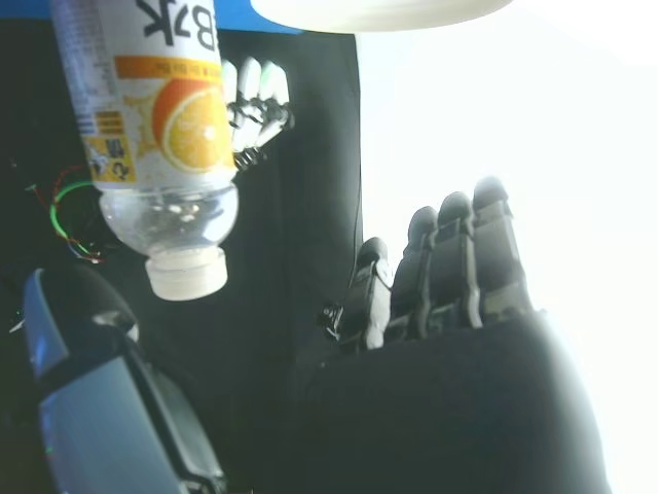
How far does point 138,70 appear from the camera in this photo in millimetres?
111

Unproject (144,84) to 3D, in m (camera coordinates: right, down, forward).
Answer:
(-0.074, -0.060, 0.113)

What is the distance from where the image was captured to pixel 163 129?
12.1 centimetres

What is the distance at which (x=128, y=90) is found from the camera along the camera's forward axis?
0.369 feet

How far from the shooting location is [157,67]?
0.113 metres

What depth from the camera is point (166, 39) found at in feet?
0.367

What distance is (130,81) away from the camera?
11.2 centimetres

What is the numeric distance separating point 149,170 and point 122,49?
1.65 inches

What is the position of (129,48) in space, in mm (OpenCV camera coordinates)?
(-77, -70, 108)

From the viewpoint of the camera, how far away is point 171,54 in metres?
0.114

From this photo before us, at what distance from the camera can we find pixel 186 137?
0.126 m

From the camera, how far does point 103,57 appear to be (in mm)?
108

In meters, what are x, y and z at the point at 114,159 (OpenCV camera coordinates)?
(-0.092, -0.035, 0.122)
